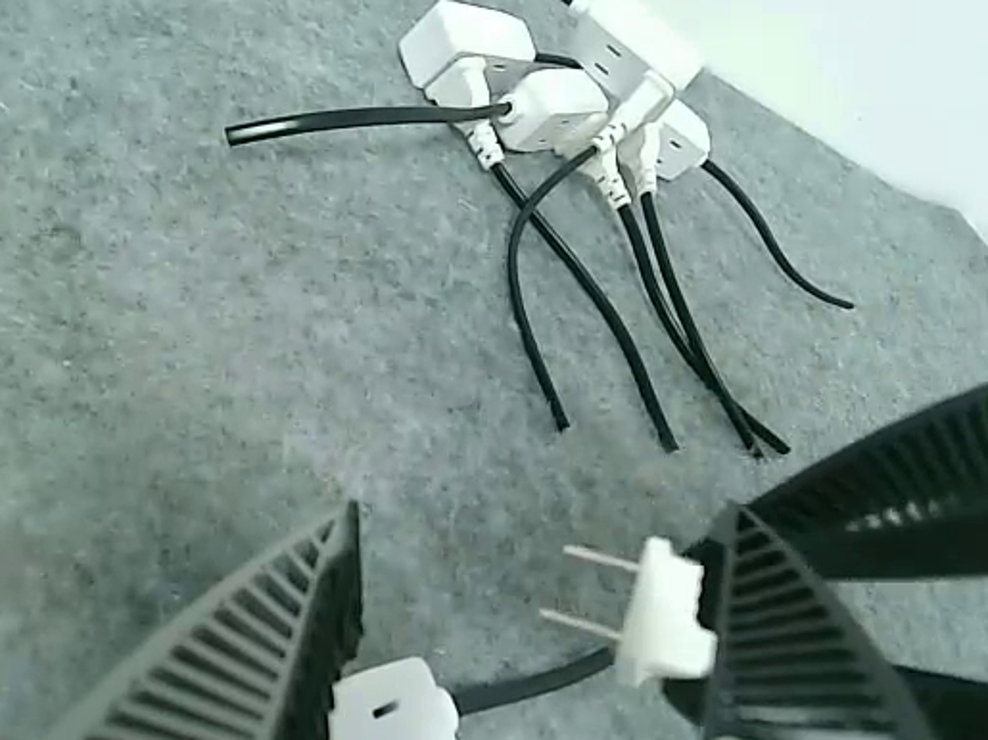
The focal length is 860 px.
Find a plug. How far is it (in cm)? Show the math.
Location: (559, 104)
Opposite edges: (552, 69), (552, 148)
Span in the image = 148 - 69 = 79 px
Physical span ~ 3.2 cm
Distance = focal length * physical span / span in the image = 860 * 3.2 / 79 = 34.8 cm
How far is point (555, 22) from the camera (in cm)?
44.3
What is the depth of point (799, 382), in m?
0.41
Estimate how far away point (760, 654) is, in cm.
9.0
